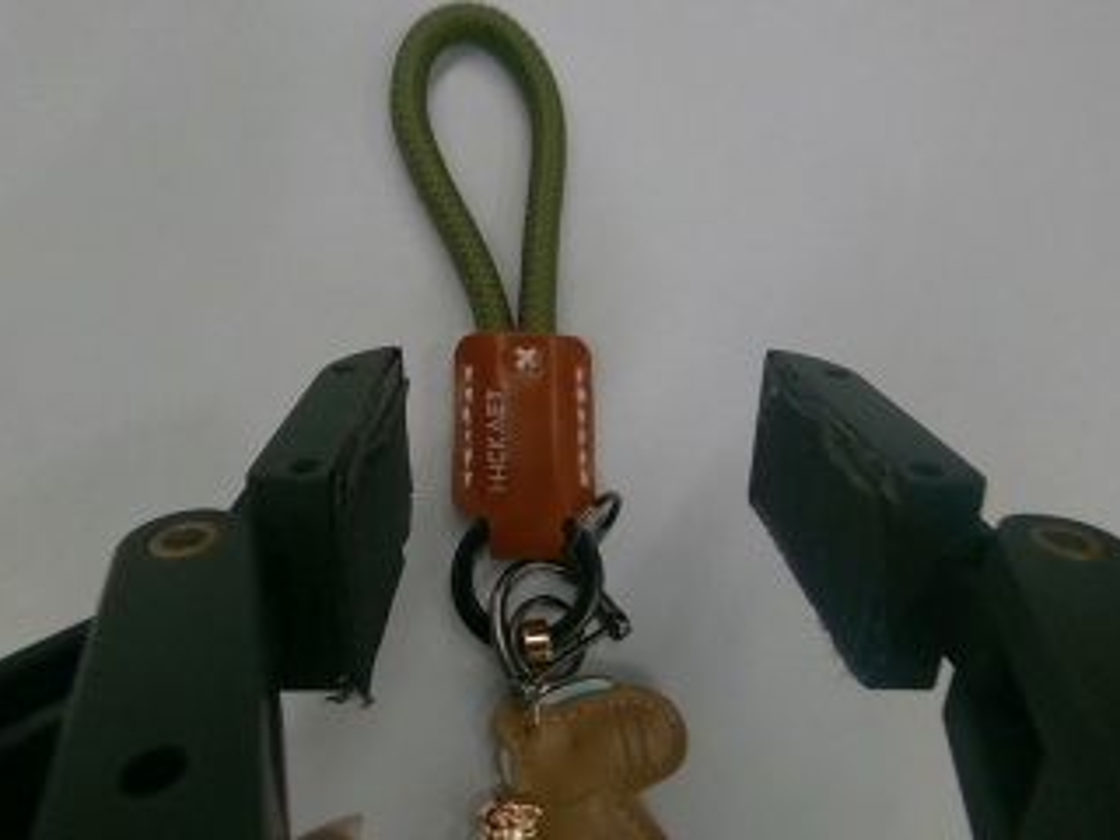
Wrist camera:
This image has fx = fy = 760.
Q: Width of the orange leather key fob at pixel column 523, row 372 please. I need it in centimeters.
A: 2.4 cm.
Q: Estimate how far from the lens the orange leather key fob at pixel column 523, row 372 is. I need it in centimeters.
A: 13.4 cm.
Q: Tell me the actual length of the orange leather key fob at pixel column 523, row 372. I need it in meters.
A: 0.039 m.
